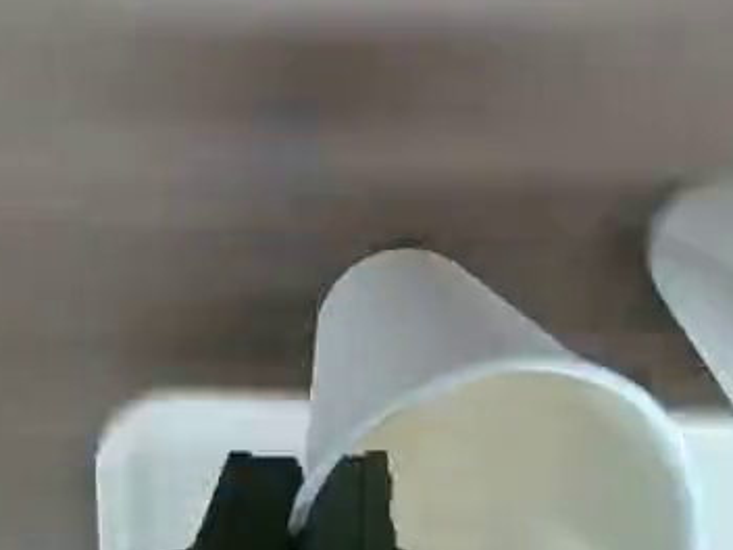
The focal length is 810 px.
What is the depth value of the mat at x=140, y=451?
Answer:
Around 0.299 m
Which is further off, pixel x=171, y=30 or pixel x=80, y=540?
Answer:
Pixel x=80, y=540
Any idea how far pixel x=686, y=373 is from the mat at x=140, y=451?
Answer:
Around 0.203 m
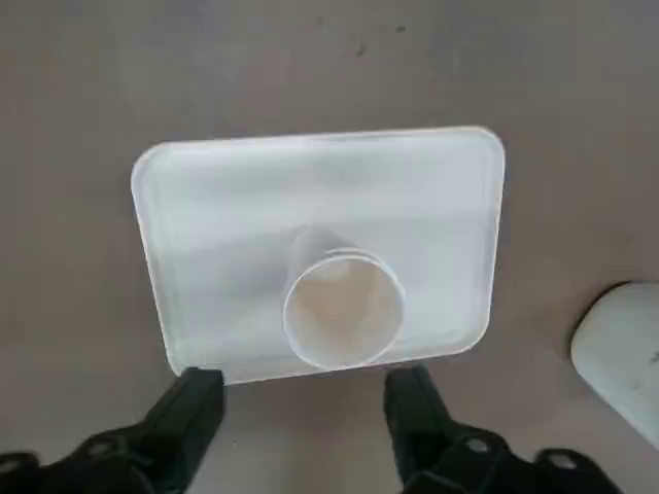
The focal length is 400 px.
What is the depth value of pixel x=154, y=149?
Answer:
Around 0.300 m
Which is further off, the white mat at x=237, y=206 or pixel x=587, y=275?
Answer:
Pixel x=587, y=275
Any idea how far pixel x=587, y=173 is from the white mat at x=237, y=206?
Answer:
Around 0.320 m
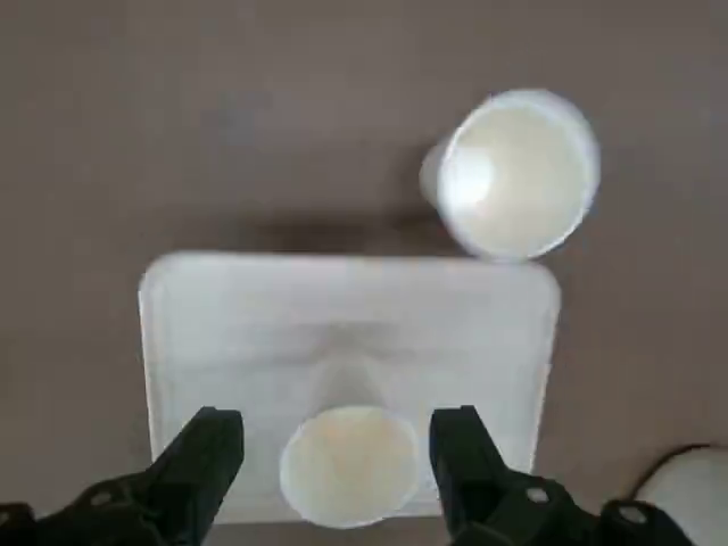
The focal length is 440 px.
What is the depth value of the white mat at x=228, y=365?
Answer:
Around 0.322 m
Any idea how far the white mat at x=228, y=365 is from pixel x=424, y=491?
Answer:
Around 0.190 m
